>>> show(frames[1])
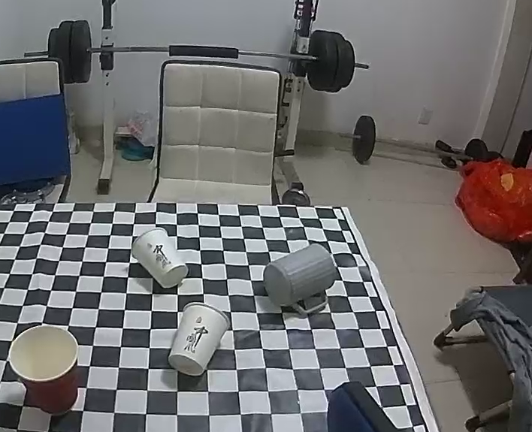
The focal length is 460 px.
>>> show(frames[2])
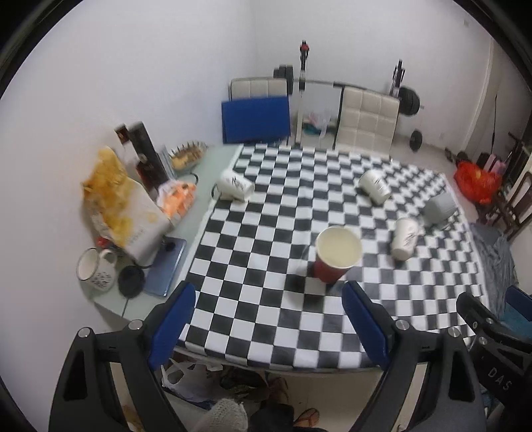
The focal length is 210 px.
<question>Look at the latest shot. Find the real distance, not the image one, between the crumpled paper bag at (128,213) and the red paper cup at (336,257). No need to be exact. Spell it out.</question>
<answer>Forty-seven centimetres</answer>
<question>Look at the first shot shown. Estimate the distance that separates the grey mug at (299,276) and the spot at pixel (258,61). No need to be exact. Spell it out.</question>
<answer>Two hundred two centimetres</answer>
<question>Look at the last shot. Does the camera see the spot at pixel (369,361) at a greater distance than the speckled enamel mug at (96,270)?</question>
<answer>No</answer>
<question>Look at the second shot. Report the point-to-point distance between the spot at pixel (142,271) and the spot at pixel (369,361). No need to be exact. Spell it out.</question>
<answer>Fifty-six centimetres</answer>
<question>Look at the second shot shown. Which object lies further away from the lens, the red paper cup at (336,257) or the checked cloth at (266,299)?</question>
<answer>The checked cloth</answer>
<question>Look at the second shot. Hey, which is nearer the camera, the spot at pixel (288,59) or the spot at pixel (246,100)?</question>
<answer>The spot at pixel (246,100)</answer>
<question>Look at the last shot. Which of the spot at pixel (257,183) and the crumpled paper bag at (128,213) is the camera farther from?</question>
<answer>The spot at pixel (257,183)</answer>
